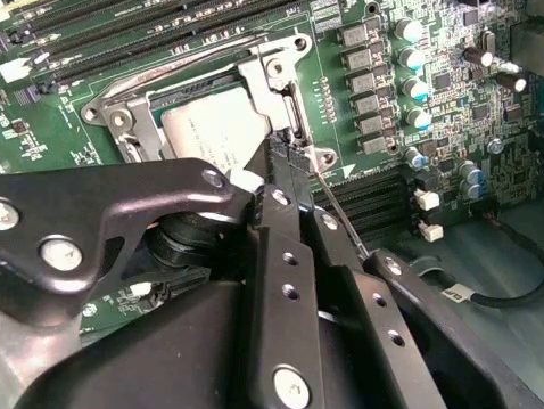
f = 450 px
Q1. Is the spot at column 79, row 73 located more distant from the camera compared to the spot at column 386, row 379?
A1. Yes.

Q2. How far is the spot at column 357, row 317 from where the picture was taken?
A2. I'd estimate 0.092 m.

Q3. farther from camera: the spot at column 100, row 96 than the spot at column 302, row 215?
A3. Yes.

